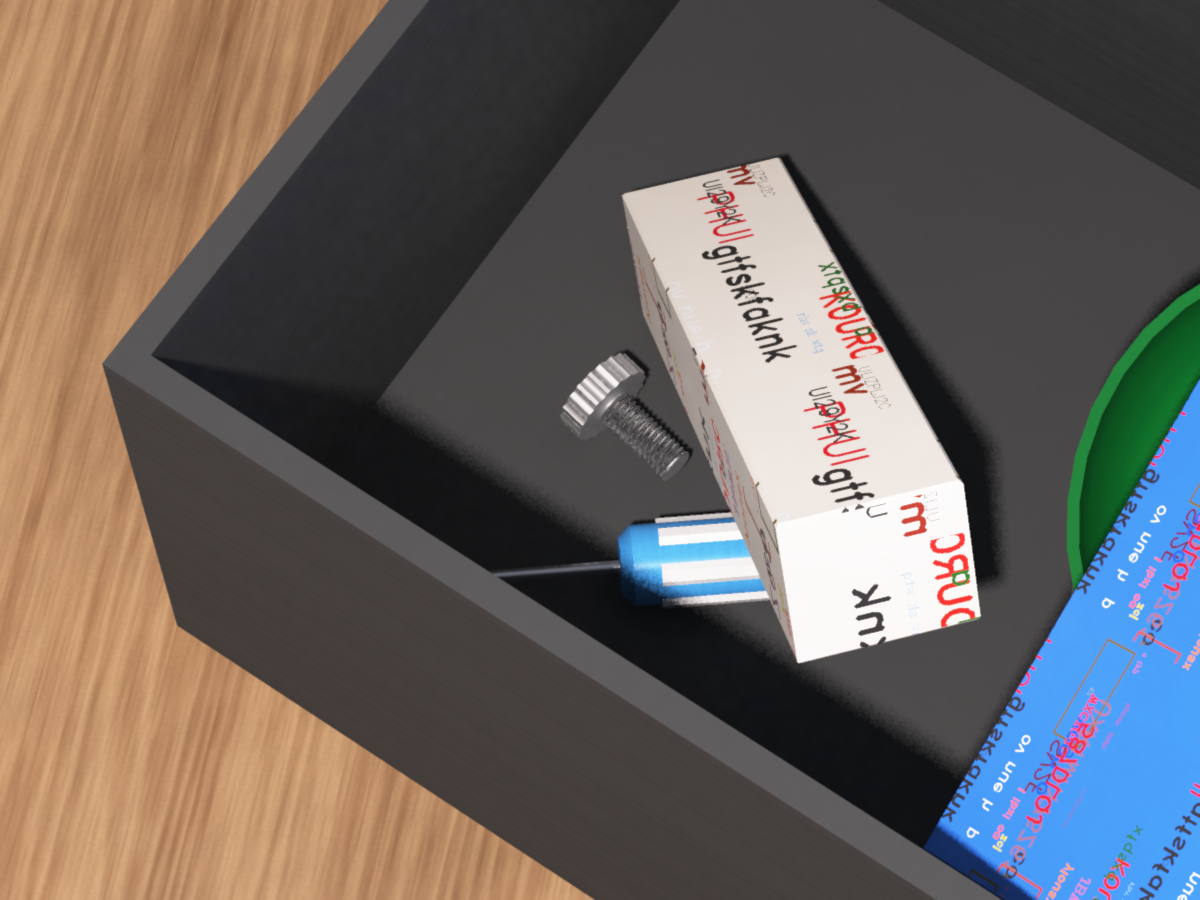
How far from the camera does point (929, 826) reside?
3.031 ft

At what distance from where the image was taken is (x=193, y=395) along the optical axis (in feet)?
2.57

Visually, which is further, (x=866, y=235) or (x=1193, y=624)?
(x=866, y=235)

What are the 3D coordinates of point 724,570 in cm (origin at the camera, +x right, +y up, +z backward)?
(3.1, -3.0, -92.7)

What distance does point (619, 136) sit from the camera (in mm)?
994

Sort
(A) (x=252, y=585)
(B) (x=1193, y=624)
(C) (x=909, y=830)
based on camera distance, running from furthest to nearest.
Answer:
1. (C) (x=909, y=830)
2. (A) (x=252, y=585)
3. (B) (x=1193, y=624)

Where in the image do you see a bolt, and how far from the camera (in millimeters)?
[621,415], 947 millimeters

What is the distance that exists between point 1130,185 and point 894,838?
0.30m

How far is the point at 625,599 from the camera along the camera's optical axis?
945 mm

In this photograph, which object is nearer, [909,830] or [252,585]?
[252,585]

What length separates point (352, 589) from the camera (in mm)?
815

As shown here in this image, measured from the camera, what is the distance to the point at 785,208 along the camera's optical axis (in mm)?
934

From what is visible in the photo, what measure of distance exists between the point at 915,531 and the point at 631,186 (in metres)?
0.20

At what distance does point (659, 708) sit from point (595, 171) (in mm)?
264

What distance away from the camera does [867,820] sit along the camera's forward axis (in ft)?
2.46

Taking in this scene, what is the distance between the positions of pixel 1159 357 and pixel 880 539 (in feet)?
0.34

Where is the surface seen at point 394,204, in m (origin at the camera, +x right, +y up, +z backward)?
(-0.049, 0.059, -0.882)

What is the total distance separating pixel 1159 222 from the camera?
987mm
